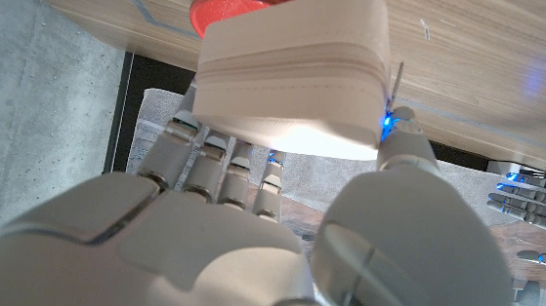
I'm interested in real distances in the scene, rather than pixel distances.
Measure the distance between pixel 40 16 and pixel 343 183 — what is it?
793 millimetres

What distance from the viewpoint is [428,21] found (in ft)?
0.74

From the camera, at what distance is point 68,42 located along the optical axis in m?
0.50

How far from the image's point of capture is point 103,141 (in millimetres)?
708

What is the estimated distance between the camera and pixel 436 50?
0.877ft

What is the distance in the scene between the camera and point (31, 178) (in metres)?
0.48

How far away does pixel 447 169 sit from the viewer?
2.333ft

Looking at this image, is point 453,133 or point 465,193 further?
point 465,193

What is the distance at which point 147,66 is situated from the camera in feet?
2.04

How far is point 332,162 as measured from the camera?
660mm

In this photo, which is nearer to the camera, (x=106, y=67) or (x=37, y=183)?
(x=37, y=183)

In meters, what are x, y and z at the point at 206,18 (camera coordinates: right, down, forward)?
(-0.073, -0.136, 0.235)

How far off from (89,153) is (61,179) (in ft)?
0.36

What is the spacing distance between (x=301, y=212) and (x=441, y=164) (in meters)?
0.48

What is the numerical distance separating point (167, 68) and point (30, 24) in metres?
0.27

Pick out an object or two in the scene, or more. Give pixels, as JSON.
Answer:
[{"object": "bowl", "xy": [249, 0]}, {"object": "jewelry box", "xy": [294, 69]}]

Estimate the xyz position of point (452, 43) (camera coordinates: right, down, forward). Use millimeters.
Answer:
(205, -116, 248)

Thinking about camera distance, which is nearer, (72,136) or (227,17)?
(227,17)
